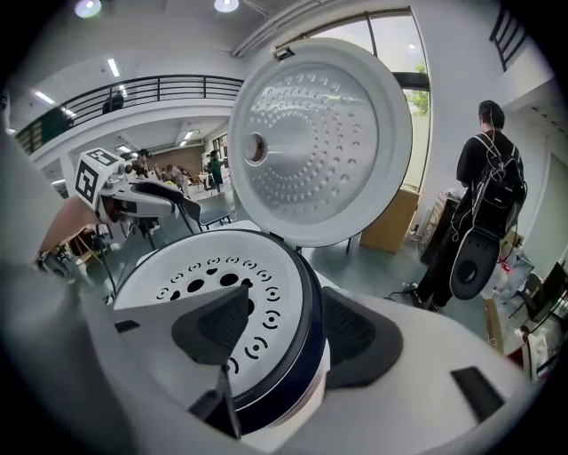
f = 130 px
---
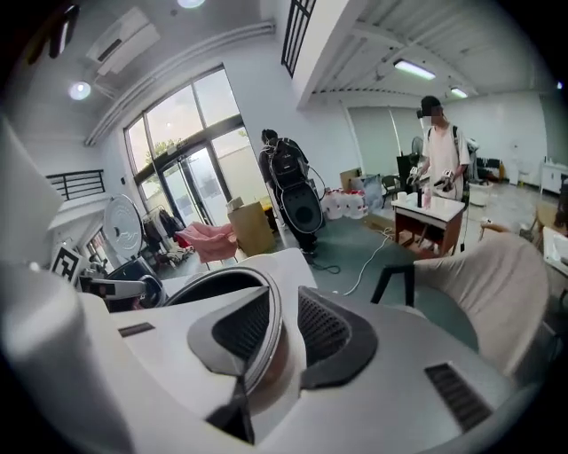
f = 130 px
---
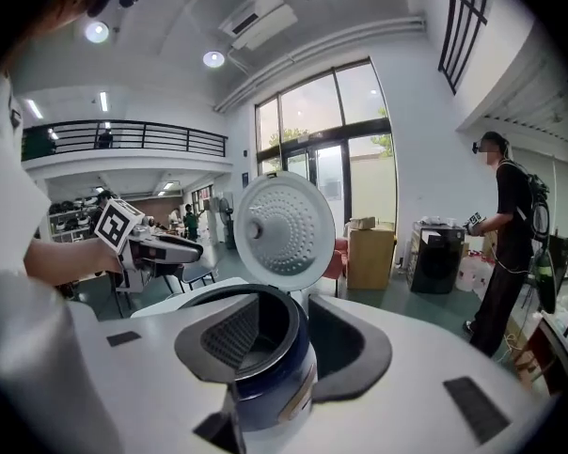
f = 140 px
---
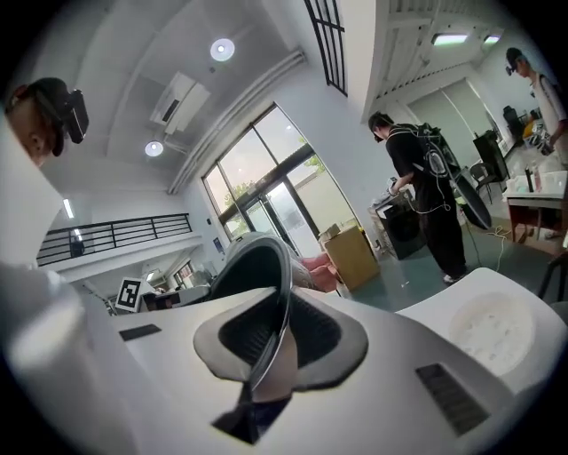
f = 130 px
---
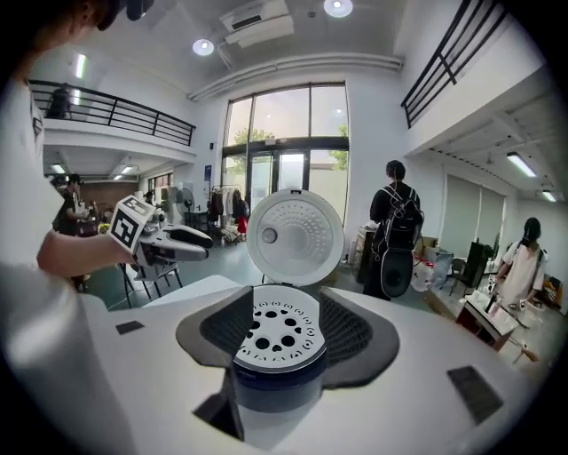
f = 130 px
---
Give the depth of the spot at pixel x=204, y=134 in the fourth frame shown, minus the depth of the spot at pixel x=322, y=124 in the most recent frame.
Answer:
59.8 centimeters
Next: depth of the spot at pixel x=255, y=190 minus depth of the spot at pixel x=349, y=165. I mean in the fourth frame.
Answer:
approximately 113.9 centimeters
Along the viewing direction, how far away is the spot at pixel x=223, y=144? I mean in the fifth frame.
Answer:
approximately 358.7 centimeters
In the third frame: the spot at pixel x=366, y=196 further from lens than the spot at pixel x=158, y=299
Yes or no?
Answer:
yes
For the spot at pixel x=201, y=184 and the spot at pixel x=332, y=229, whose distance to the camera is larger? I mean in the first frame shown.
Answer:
the spot at pixel x=201, y=184
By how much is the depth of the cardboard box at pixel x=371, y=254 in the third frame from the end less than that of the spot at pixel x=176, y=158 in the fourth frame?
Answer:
224.9 centimeters
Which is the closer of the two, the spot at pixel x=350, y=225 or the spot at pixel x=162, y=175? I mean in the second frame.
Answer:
the spot at pixel x=350, y=225
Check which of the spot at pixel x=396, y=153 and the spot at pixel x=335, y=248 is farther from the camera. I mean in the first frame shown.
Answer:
the spot at pixel x=335, y=248
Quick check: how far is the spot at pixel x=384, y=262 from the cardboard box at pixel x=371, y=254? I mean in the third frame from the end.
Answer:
approximately 21.7 centimeters
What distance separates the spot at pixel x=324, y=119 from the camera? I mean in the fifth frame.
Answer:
approximately 272.5 centimeters
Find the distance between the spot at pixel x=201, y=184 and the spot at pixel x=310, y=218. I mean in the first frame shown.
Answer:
approximately 542.0 centimeters
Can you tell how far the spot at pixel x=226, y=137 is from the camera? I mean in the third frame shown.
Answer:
approximately 430.3 centimeters
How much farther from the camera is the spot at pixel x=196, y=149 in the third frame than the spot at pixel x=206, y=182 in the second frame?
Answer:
67.9 centimeters
